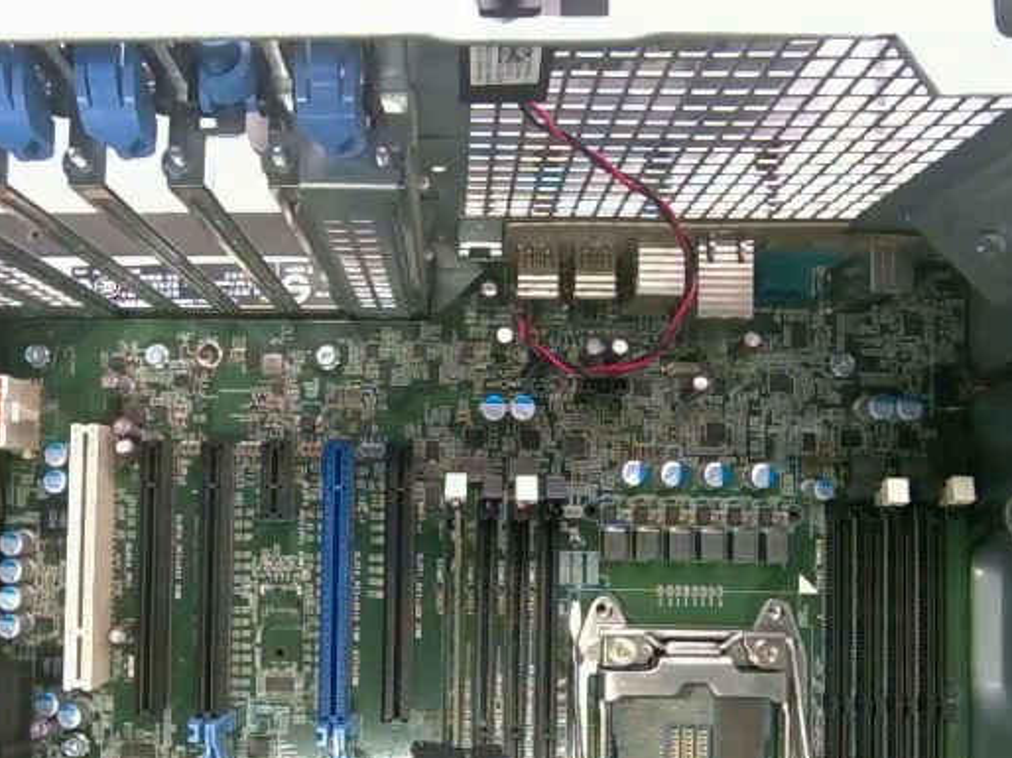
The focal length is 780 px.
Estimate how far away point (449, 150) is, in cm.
17.9
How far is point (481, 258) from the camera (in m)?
0.237
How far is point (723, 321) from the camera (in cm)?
23.3
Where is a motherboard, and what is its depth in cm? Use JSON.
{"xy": [359, 542], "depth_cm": 25.9}
